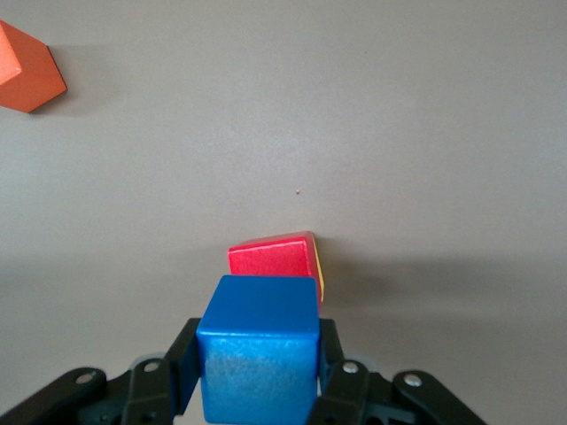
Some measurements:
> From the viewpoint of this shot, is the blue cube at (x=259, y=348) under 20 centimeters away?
Yes
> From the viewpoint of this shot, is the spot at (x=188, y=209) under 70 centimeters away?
Yes
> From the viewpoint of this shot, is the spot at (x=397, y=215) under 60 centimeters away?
Yes
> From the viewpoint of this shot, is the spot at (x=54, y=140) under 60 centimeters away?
Yes
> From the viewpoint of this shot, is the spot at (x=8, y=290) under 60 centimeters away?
Yes
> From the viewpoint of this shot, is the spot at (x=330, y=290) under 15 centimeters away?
No
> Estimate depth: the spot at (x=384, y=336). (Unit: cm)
28.9
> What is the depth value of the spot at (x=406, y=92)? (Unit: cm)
27.9
